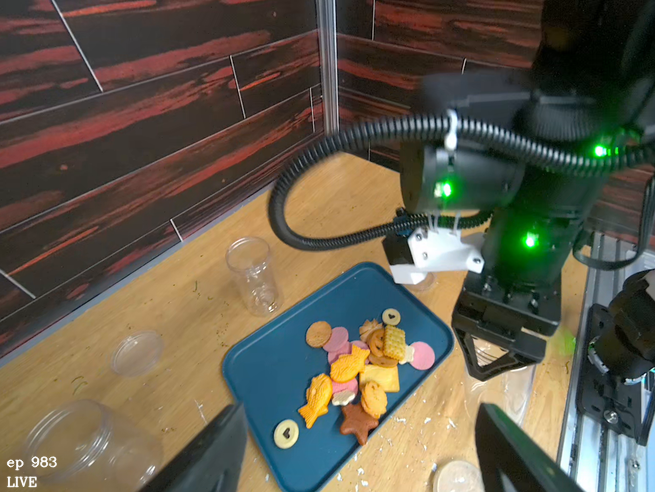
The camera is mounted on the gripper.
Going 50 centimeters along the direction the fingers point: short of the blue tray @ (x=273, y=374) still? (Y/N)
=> N.
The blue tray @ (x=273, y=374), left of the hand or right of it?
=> Left for the blue tray @ (x=273, y=374).
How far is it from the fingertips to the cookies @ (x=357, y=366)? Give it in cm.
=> The gap is 32.2 centimeters.
